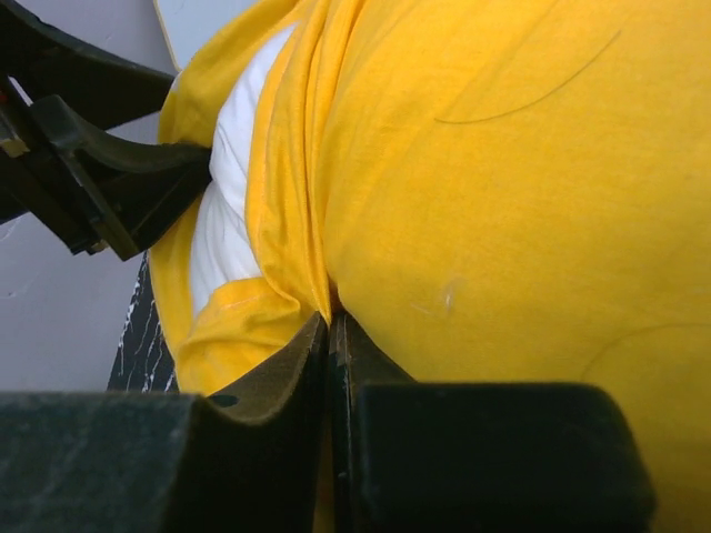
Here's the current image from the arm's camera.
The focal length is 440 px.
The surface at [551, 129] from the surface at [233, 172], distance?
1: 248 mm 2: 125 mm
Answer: 2
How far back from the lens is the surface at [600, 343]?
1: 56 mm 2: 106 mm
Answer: 2
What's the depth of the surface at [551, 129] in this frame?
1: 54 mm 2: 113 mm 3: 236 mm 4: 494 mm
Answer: 2
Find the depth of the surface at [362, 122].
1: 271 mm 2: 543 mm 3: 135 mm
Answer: 3
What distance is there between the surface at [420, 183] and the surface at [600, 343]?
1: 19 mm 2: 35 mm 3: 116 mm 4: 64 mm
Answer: 4
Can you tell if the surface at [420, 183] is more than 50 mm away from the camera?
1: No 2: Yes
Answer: 2
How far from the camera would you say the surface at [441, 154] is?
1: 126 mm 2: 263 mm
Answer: 1
